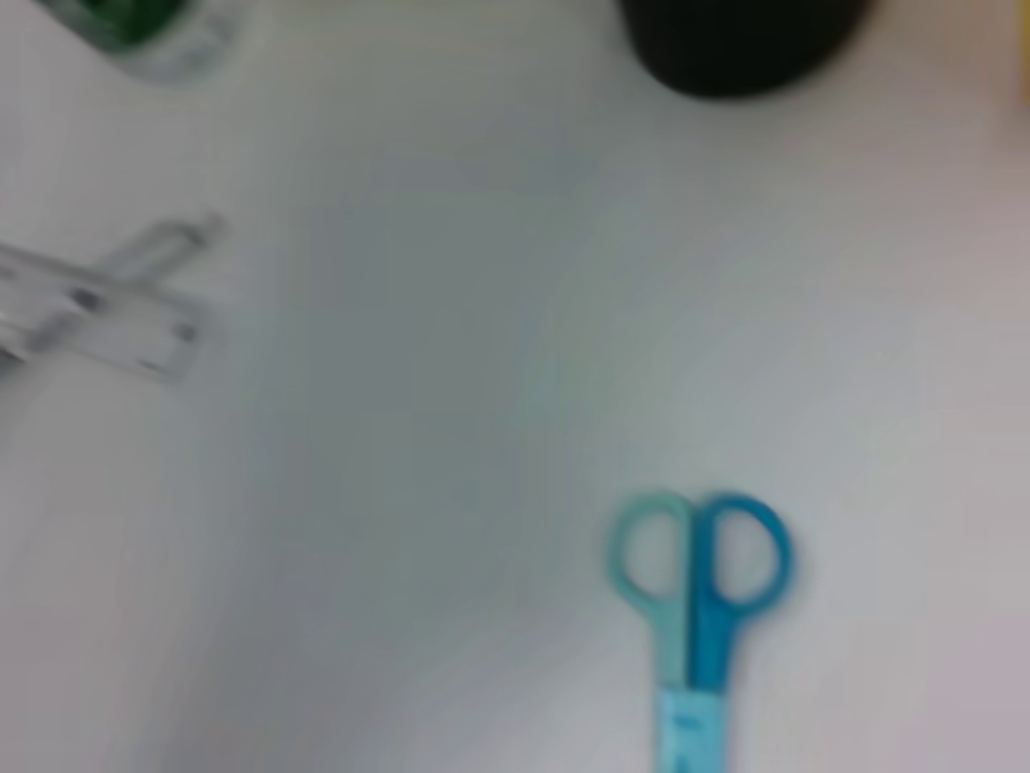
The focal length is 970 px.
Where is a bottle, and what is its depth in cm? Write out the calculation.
Pixel: (713, 49)
Edge pixels: (634, 49), (837, 49)
Size in the image = 837 - 634 = 203 px
Real size ≈ 6.1 cm
Distance = focal length * real size / size in the image = 970 * 6.1 / 203 = 29.1 cm
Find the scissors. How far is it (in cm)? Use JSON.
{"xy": [696, 624], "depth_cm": 27.1}
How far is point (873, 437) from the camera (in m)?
0.271
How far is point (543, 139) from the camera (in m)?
0.323
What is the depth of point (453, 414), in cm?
31.0
